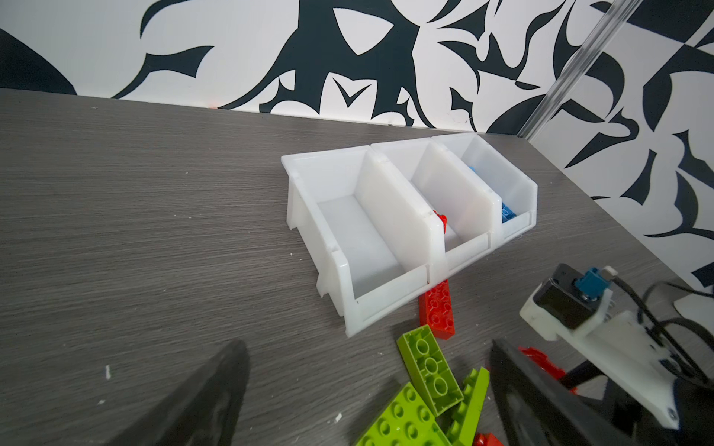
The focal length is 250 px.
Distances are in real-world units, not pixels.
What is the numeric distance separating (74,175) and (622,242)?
0.908m

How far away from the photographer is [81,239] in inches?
9.53

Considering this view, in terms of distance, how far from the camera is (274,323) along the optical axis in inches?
9.42

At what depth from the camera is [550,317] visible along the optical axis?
7.21 inches

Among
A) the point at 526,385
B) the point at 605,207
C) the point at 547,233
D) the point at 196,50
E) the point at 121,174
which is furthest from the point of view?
the point at 605,207

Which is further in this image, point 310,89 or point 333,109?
point 333,109

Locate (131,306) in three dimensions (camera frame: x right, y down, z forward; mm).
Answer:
(-204, 76, 218)

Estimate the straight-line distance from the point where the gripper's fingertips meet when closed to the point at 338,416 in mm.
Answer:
157

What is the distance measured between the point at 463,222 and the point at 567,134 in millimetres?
567

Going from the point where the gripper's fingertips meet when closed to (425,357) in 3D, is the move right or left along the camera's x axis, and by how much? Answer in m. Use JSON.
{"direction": "right", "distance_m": 0.060}

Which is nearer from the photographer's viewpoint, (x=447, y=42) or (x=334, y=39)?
(x=334, y=39)

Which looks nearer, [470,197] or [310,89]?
[470,197]

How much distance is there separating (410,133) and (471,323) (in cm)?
43.3

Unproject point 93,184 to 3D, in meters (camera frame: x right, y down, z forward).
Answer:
(-0.310, -0.031, 0.284)

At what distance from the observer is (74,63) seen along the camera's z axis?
1.224 feet

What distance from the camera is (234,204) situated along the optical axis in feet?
1.040

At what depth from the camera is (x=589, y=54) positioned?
628 mm

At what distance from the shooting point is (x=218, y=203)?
0.312 metres

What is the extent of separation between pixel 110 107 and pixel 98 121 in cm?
3.7

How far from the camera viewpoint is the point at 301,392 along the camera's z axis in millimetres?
211

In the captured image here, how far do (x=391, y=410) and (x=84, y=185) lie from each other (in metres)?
0.390

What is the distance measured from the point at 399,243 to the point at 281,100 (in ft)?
1.234

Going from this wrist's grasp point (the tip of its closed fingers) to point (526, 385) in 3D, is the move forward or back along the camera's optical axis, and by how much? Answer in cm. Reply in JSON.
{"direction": "back", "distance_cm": 2.3}

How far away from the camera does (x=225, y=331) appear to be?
22.5 cm

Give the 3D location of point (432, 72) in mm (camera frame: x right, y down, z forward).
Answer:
(152, -297, 562)

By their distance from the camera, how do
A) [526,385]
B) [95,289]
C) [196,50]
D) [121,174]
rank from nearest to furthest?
1. [526,385]
2. [95,289]
3. [121,174]
4. [196,50]

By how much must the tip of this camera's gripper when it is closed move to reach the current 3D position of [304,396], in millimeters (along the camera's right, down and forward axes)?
(-51, 93, 116)
